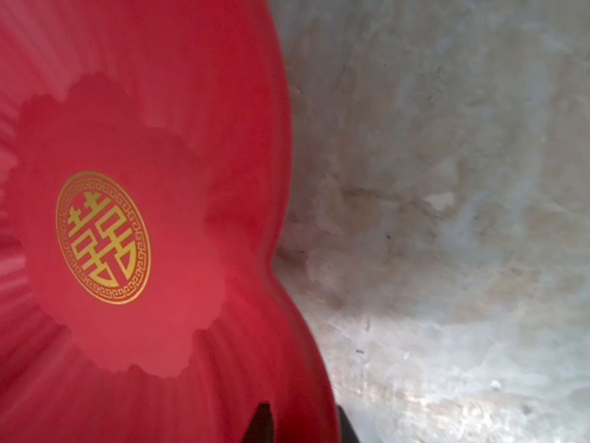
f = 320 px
distance from camera to pixel (345, 272)? (Unit: metres)

It's roughly 0.113 meters from the lens.

I need to know which is nearer the camera, pixel (184, 392) or pixel (422, 22).

Pixel (422, 22) is closest.

depth from camera for pixel (236, 367)
(Unit: metres)

The camera is 0.127 meters from pixel (236, 367).

Compute the norm of the vector from pixel (184, 392) to pixel (422, 22). (Unit: metres)

The distance is about 0.161 meters.

